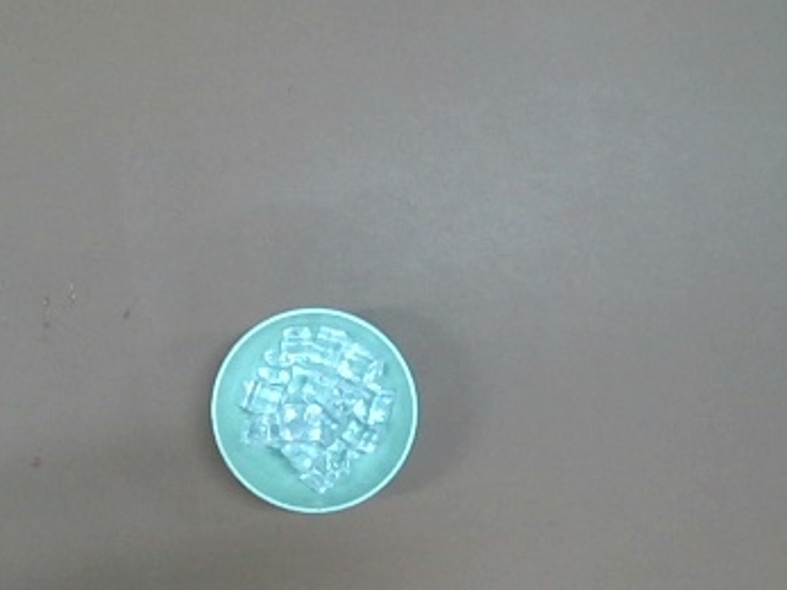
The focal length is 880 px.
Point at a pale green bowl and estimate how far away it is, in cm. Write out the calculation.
Location: (261, 468)
Edge pixels: (212, 410), (416, 410)
Size in the image = 416 - 212 = 204 px
Real size ≈ 13.6 cm
Distance = focal length · real size / size in the image = 880 · 13.6 / 204 = 58.7 cm
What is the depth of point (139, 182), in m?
0.61
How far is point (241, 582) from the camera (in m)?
0.64
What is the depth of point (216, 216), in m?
0.61
